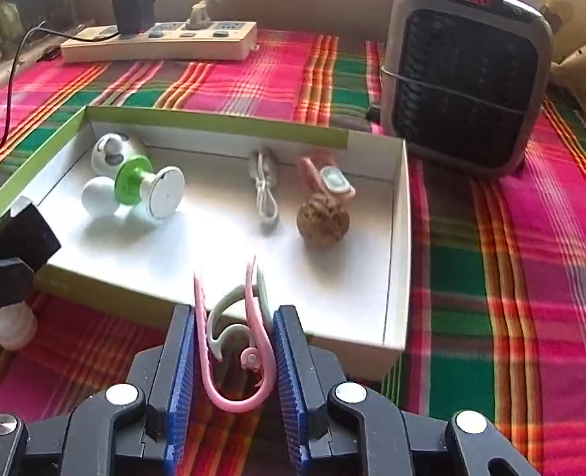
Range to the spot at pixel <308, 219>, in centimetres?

21.6 cm.

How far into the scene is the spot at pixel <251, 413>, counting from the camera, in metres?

0.163 m.

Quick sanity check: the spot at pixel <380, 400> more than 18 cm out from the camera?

No.

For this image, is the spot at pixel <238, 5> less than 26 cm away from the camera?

No.

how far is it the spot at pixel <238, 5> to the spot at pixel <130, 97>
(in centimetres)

28.8 cm.

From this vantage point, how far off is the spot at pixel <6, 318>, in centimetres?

15.9 cm.

